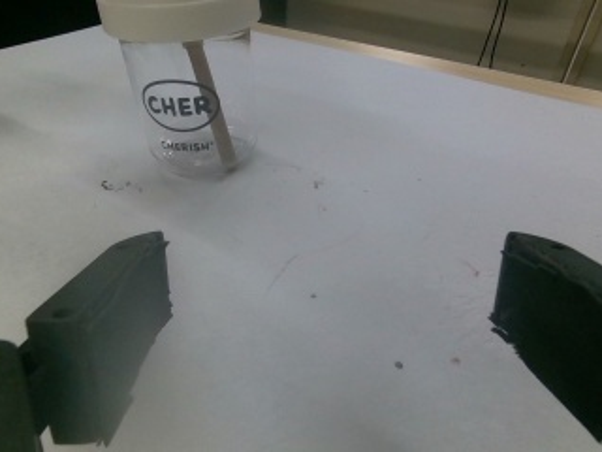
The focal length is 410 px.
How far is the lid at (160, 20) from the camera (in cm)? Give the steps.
True size ≈ 7.6 cm
Edges: (102, 20), (256, 20)
Size in the image = 256 - 102 = 154 px
Depth = focal length · true size / size in the image = 410 · 7.6 / 154 = 20.2 cm
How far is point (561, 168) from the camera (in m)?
0.258
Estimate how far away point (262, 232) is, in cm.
21.6
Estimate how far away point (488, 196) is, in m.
0.237
